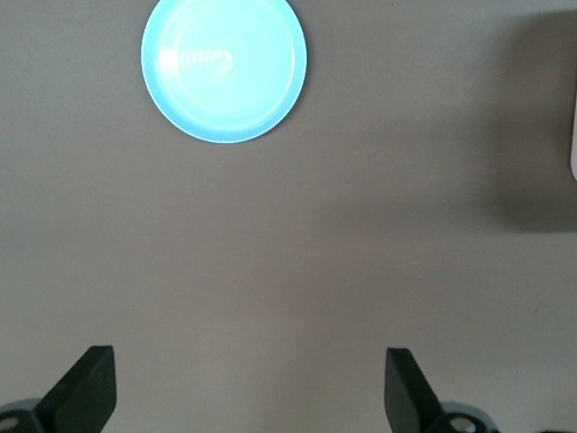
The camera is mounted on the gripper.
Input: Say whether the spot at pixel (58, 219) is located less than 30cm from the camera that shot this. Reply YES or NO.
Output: NO
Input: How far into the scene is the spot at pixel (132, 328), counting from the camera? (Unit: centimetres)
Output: The depth is 61.9cm.
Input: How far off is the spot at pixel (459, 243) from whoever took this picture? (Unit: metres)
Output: Maybe 0.580m.
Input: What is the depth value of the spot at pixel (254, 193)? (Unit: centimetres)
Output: Somewhere near 56.5cm.
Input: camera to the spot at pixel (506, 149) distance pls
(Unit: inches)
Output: Looks like 21.5in.
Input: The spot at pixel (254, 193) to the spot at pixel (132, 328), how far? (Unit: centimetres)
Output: Just about 25.2cm.
